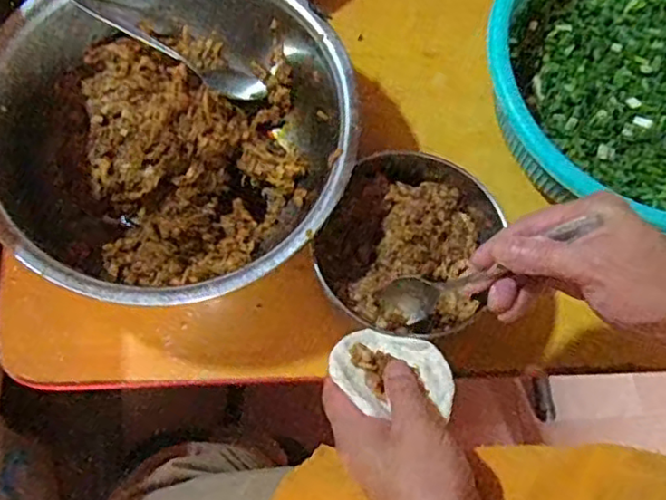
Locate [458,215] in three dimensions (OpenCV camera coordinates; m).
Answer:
(0.100, -0.028, 0.509)

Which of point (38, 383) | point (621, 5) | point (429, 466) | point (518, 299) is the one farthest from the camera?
point (621, 5)

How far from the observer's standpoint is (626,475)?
1.233 feet

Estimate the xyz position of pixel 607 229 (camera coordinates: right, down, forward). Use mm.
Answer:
(152, -11, 357)

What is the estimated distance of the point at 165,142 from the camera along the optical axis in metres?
0.51

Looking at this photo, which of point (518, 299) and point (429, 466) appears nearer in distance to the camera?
point (429, 466)

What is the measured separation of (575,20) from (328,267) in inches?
12.85

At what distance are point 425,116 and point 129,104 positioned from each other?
27.0 cm

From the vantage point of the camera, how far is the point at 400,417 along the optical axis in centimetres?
37.5

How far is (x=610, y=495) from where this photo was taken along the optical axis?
0.37 meters

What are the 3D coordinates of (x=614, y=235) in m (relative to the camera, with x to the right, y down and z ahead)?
(0.155, -0.008, 0.356)

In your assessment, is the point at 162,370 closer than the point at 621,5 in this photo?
Yes

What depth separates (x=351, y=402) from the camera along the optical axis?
0.40 meters

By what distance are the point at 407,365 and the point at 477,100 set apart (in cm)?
29.7

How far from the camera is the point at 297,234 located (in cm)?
43.7

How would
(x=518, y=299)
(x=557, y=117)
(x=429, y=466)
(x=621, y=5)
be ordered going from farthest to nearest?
1. (x=621, y=5)
2. (x=557, y=117)
3. (x=518, y=299)
4. (x=429, y=466)

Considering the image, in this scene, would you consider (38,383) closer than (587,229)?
No

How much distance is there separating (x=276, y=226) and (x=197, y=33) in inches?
7.56

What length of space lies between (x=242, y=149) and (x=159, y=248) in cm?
10.9

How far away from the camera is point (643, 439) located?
3.459ft

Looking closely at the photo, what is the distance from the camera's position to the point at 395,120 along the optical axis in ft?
1.96

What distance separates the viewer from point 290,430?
0.81 metres

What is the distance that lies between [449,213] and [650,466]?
0.727 feet
